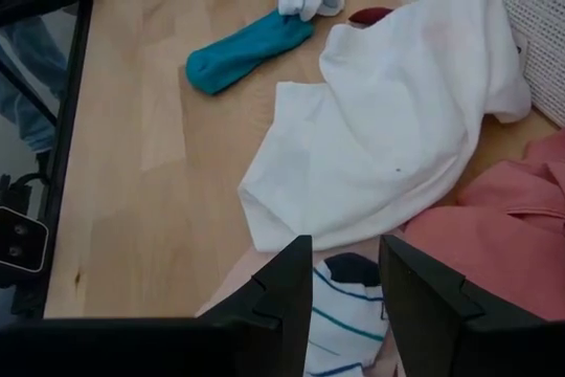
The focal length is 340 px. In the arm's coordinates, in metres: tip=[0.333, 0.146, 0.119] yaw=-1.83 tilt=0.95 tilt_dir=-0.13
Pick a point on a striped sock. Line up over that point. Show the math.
Striped sock: at (337, 315)
Going straight down, the gripper lands at: (365, 318)
Offset right in the image ≈ -0.015 m
Offset up in the image ≈ 0.002 m
Image right, in the arm's axes = (cos(yaw), sin(yaw)) = (cos(-1.83), sin(-1.83)) = (-0.256, -0.967)
Image up, in the arm's axes = (-sin(yaw), cos(yaw)) = (0.967, -0.256)
Move = offset right · image right + offset up · image up = -0.015 · (-0.256, -0.967) + 0.002 · (0.967, -0.256) = (0.006, 0.014) m
Target = tip + move = (0.333, 0.146) + (0.006, 0.014) = (0.339, 0.160) m
Length of the move = √(0.006² + 0.014²) = 0.015 m
Lined up before moving (within 0.02 m)? 0.015 < 0.02, so yes
